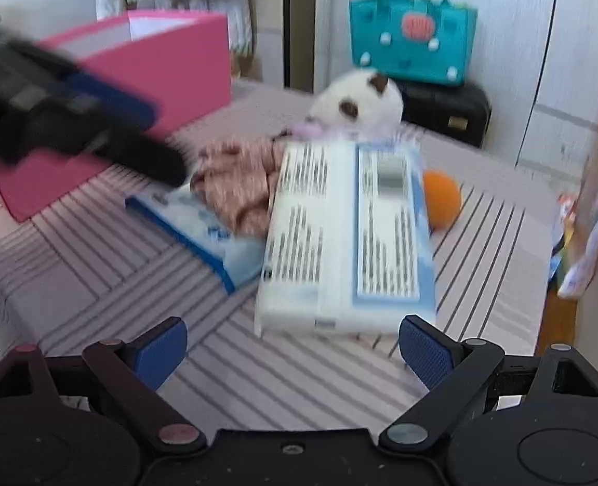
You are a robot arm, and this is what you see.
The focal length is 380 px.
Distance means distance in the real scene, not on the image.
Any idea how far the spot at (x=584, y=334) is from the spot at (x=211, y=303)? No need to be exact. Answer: around 1103 millimeters
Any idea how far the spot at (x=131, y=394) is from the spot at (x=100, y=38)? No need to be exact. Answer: around 532 millimeters
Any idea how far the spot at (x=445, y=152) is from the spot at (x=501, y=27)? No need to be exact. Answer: around 794 millimeters
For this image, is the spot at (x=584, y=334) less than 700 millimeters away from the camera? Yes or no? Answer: no
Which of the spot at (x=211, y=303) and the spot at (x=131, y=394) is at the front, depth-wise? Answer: the spot at (x=131, y=394)
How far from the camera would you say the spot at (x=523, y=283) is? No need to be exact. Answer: around 235 millimeters
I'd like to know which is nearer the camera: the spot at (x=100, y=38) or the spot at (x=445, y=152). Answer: the spot at (x=445, y=152)
